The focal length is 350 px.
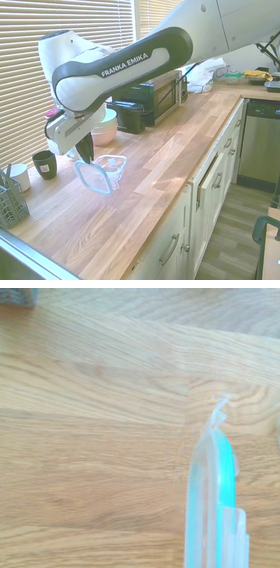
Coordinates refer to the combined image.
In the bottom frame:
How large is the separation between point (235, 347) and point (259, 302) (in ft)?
0.185

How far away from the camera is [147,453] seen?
33.0cm

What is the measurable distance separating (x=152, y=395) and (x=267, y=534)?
0.174 meters

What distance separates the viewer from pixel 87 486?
0.320 m

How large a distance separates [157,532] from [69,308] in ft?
0.738

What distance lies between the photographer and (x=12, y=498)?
0.311 meters

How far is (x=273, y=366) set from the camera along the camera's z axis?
0.356 metres

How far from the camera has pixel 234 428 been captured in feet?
1.127

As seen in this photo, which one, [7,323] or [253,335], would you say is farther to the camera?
[253,335]

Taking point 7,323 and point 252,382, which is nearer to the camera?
point 7,323

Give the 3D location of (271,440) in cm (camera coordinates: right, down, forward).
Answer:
(13.1, 1.2, 34.7)

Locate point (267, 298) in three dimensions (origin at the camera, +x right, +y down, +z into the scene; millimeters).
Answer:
(133, -135, 364)

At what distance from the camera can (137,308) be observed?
345 millimetres

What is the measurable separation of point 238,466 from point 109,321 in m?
0.188

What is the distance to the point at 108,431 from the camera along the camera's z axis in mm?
328

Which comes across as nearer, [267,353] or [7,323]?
[7,323]

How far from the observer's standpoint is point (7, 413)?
1.044ft
